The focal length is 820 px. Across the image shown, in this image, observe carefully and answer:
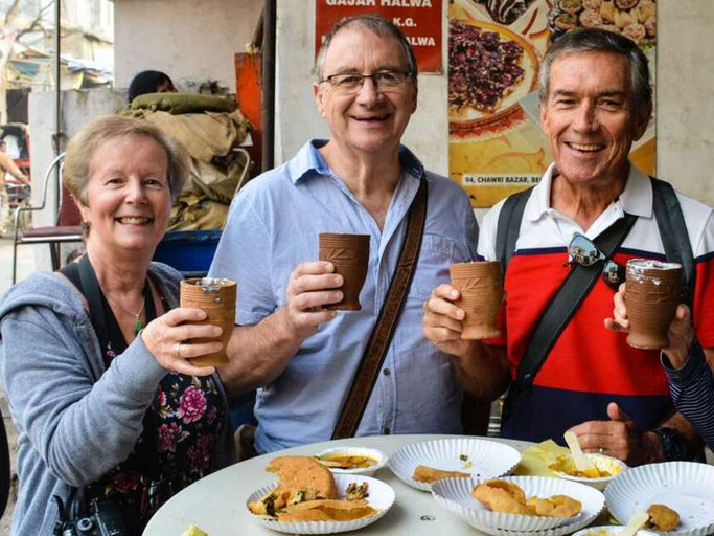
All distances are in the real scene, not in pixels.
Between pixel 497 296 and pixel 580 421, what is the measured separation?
70 centimetres

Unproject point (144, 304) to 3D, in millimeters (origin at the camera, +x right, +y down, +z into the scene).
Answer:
(-730, 124, 2807)

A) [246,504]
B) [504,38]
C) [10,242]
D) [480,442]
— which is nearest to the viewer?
[246,504]

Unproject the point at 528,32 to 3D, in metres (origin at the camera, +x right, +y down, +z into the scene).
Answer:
(1.15, -1.58, 5.49)

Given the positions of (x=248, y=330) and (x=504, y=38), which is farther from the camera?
(x=504, y=38)

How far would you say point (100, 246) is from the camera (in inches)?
107

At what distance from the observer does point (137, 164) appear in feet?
8.88

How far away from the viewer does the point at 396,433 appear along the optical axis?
9.44 feet

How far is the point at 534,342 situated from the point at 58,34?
7179 millimetres

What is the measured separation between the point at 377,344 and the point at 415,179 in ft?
2.25

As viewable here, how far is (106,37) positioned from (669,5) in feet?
84.7

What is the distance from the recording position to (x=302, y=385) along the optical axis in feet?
9.34

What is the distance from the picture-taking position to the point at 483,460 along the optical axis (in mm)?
2371

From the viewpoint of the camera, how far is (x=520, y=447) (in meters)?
2.48

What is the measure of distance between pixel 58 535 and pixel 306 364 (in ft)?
3.12

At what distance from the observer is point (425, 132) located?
549cm

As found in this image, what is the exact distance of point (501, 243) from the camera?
298 cm

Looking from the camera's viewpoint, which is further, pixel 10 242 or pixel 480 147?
pixel 10 242

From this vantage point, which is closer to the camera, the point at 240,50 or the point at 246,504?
the point at 246,504

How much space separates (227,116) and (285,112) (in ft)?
8.26

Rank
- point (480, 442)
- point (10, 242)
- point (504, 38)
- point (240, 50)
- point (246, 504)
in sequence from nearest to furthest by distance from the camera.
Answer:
point (246, 504)
point (480, 442)
point (504, 38)
point (240, 50)
point (10, 242)

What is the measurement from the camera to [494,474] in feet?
7.32

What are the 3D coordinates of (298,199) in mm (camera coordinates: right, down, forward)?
(-211, -247, 2942)
